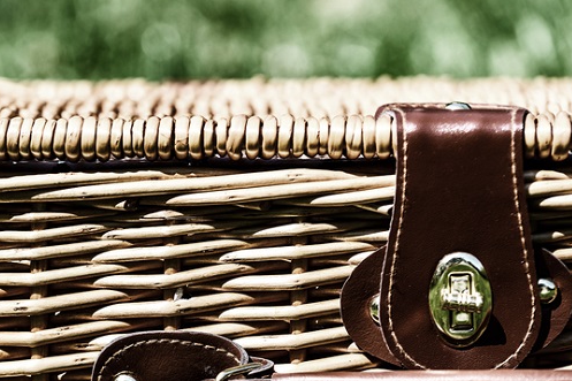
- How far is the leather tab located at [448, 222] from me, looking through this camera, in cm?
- 49.0 cm
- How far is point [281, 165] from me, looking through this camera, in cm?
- 49.5 cm
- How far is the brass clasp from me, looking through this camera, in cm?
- 49.1 cm
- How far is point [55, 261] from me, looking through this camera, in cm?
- 50.5 cm
